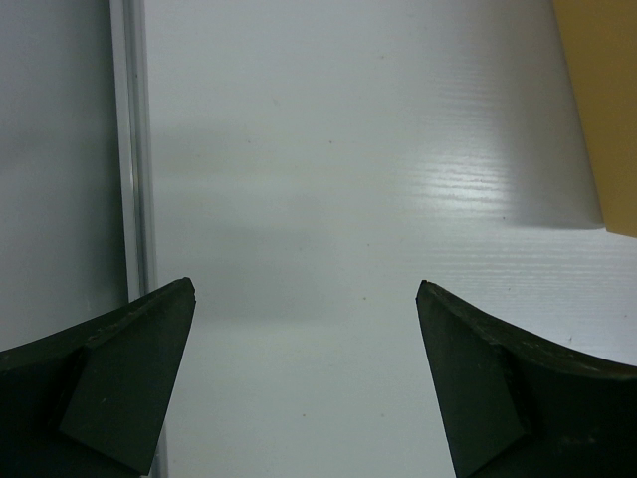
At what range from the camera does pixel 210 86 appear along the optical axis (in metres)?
0.263

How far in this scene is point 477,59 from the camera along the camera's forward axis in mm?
252

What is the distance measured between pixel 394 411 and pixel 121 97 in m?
0.304

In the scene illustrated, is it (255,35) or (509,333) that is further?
(255,35)

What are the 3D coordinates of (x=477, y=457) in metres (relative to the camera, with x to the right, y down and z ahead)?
(0.038, 0.053, 0.094)

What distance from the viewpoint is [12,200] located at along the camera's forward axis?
26.1 centimetres

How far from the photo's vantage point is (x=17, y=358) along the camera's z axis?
7.5 centimetres

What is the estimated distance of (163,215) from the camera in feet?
0.913

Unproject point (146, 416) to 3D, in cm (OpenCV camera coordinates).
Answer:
(-5.0, 5.1, 11.1)

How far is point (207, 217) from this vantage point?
27.7 cm

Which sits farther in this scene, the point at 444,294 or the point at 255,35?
the point at 255,35

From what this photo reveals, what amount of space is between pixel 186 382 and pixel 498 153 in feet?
0.917

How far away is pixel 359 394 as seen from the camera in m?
0.293

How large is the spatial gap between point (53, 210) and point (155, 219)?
0.085 m

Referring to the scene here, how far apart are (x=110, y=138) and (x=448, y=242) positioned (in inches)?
10.13

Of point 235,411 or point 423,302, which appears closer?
point 423,302

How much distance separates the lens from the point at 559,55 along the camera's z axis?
0.815 feet
